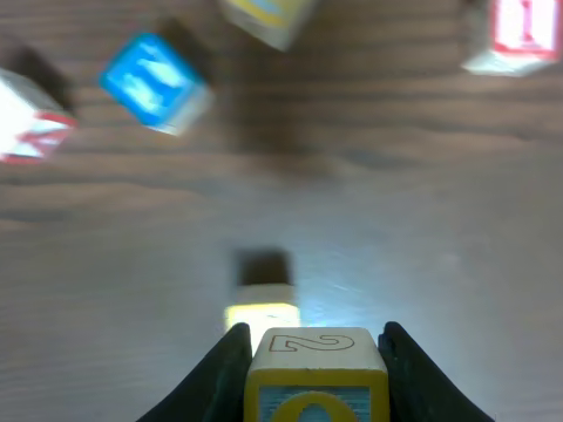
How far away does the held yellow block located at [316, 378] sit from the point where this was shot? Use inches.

2.8 inches.

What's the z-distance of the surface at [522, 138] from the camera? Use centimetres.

19.3 centimetres.

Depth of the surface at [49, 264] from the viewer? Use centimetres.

20.7 centimetres.

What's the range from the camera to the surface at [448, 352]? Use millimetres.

207 millimetres.

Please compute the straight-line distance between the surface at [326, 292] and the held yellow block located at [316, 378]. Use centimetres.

13.6 centimetres.

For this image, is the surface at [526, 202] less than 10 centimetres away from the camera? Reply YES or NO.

NO.

